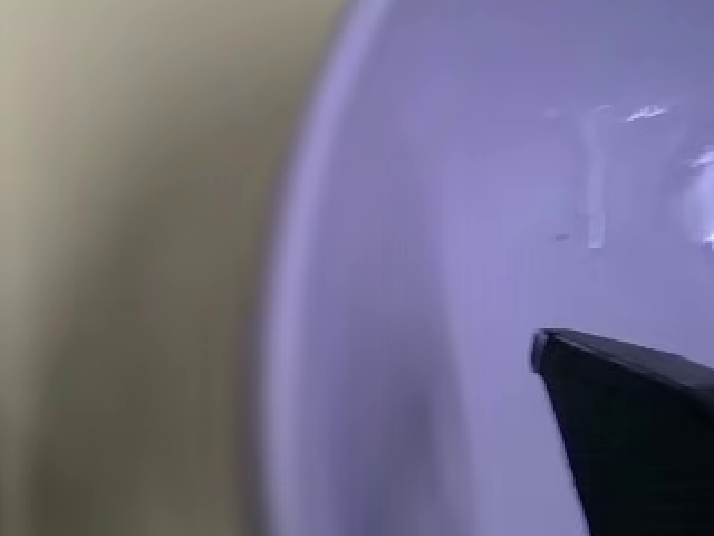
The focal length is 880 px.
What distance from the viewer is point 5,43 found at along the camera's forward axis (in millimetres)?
121

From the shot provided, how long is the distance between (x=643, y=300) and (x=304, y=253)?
8.3 cm

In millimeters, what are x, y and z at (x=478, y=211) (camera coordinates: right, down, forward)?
(16, -8, 125)

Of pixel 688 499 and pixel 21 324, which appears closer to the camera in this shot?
pixel 688 499

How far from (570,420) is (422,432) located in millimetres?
22

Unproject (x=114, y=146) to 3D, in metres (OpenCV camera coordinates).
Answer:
(-0.035, -0.018, 0.124)

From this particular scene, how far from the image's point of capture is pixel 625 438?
90 mm

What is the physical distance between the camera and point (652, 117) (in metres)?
0.14

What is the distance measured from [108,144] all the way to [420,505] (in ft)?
0.21

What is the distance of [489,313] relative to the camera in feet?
0.42

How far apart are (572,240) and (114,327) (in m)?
0.07

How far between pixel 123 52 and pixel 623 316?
0.276 feet

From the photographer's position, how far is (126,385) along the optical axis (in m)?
0.12

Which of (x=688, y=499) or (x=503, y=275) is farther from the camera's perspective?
(x=503, y=275)

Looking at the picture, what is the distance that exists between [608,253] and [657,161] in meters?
0.01

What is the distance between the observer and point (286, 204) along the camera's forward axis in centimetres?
7.2

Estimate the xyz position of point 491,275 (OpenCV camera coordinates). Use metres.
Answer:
(0.018, 0.001, 0.128)

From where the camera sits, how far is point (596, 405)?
0.10 meters

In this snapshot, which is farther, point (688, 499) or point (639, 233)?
point (639, 233)

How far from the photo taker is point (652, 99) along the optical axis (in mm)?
134

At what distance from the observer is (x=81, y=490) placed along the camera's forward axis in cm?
11.0
